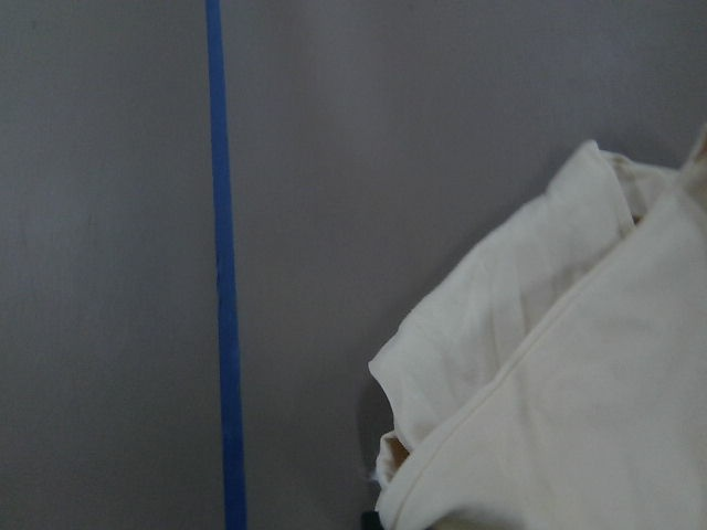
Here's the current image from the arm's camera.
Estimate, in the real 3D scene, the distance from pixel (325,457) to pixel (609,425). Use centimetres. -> Looks like 12 centimetres.
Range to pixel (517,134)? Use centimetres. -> It's roughly 25 centimetres from the lens.
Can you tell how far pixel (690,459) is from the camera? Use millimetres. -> Somewhere near 209 millimetres.
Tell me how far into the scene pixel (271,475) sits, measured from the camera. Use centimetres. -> 22 centimetres or so.
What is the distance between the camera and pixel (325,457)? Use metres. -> Pixel (325,457) sits about 0.22 metres away.
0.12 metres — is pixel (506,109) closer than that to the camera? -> Nope
